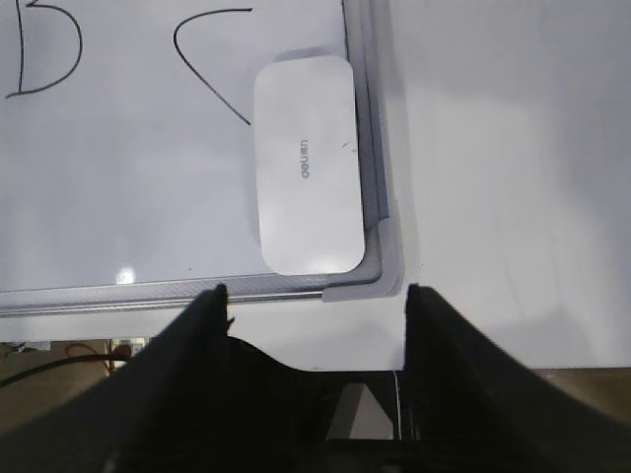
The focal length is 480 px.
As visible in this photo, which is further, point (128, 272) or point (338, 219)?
point (128, 272)

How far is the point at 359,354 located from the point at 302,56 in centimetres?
19.7

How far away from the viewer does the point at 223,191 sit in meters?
0.32

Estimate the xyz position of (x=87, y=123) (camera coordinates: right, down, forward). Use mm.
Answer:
(-164, -68, 347)

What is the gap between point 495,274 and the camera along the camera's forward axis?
29.5 centimetres

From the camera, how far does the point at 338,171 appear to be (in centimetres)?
27.4

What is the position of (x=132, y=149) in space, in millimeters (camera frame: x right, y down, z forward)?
(-128, -48, 338)

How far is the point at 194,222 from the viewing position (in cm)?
32.3

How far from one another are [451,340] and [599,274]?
23.8 cm

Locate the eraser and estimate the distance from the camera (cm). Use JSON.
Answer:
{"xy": [305, 163], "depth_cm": 27.8}

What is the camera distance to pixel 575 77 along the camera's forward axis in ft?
0.97

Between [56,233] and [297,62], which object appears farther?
[56,233]

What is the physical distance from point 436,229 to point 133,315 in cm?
21.0

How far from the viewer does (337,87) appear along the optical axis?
0.28 meters

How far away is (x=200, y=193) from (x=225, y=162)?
0.088 feet

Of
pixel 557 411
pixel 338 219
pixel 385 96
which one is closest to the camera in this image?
pixel 557 411

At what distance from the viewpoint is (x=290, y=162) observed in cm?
28.0

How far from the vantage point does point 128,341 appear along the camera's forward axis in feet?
1.18
